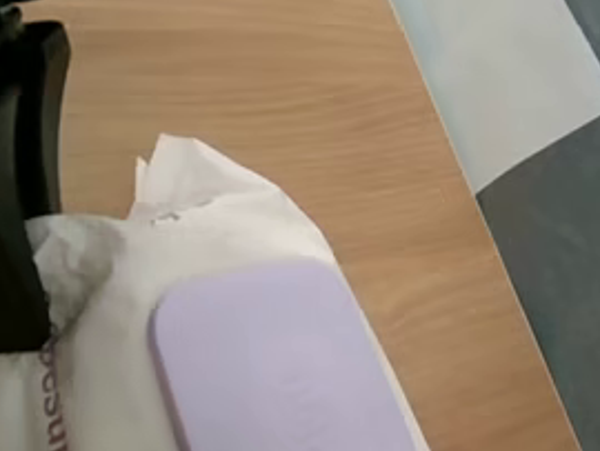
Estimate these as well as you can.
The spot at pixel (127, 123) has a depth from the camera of 33.6 cm.
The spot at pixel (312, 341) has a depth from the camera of 23.3 cm.
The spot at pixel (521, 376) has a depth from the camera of 39.3 cm.
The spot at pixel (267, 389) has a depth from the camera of 21.7 cm.
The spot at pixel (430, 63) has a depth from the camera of 45.5 cm.
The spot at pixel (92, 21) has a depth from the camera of 34.9 cm.
